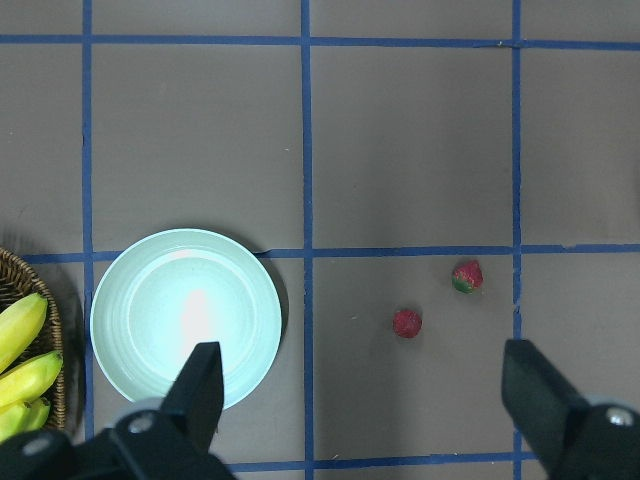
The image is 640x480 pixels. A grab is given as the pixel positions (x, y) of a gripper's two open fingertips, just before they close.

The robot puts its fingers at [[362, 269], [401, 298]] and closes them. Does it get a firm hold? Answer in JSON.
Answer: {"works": false, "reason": "misses"}

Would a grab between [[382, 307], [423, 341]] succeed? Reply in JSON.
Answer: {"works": true}

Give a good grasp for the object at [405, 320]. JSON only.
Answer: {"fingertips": [[389, 340], [419, 304]]}

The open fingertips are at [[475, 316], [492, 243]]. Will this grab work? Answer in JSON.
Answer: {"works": false, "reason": "slips"}

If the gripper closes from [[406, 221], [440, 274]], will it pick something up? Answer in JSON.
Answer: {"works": false, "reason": "misses"}

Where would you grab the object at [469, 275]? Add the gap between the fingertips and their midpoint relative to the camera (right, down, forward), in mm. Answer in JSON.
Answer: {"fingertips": [[451, 260], [478, 291]], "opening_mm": 47, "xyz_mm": [152, 41, 519]}

